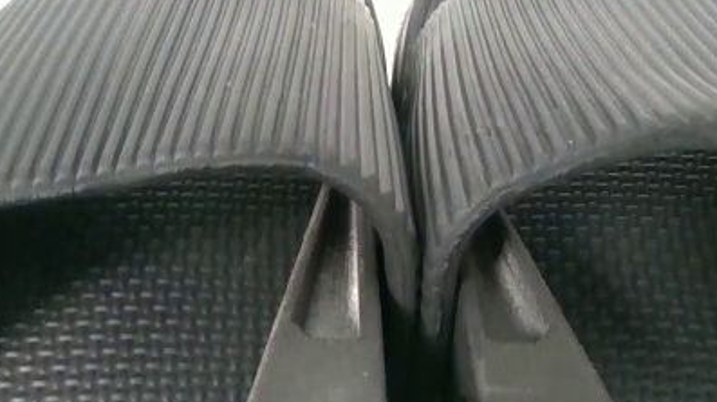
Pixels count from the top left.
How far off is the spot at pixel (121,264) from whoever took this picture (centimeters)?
About 11.7 centimeters.

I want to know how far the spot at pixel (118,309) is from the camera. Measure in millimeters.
About 111 millimeters.

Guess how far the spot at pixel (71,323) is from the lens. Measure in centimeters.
About 10.8 centimeters.

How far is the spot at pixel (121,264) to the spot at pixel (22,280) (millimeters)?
About 18 millimeters.

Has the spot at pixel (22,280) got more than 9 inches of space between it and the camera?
No.

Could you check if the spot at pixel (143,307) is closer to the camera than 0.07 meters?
No.

